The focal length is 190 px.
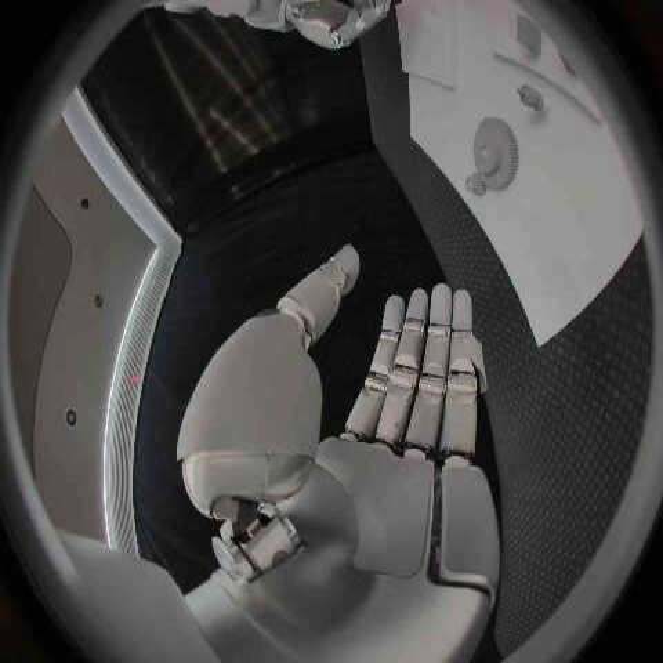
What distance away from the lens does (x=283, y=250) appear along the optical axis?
97.9cm

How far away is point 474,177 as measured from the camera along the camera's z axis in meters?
0.153

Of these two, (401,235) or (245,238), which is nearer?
(401,235)

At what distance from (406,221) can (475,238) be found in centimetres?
72.9

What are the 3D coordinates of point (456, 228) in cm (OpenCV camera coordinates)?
(19.8, -13.3, 24.9)

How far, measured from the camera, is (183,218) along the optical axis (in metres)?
1.343

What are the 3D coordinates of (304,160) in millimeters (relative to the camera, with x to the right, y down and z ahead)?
(-234, -1086, 1252)

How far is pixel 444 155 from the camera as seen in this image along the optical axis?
8.26 inches

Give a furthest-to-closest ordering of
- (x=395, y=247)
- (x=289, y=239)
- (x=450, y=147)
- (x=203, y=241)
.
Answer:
(x=203, y=241), (x=289, y=239), (x=395, y=247), (x=450, y=147)

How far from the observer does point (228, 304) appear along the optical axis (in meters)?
0.942

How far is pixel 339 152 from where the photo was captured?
1210 mm

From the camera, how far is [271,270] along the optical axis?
3.112ft

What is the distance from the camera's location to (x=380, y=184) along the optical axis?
100.3 cm

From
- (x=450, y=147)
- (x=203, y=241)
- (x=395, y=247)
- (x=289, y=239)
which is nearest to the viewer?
(x=450, y=147)

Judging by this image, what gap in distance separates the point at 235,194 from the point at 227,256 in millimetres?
603

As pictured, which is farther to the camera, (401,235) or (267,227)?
(267,227)

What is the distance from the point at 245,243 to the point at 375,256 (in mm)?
849

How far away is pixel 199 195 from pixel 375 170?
4.884 ft

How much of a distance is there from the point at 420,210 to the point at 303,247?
2.276 ft

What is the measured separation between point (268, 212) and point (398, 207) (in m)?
0.864

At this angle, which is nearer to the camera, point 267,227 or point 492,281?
point 492,281

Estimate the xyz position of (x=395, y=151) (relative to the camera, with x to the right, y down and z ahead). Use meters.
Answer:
(0.168, -0.393, 0.406)

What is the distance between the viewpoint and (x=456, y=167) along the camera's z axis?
193mm
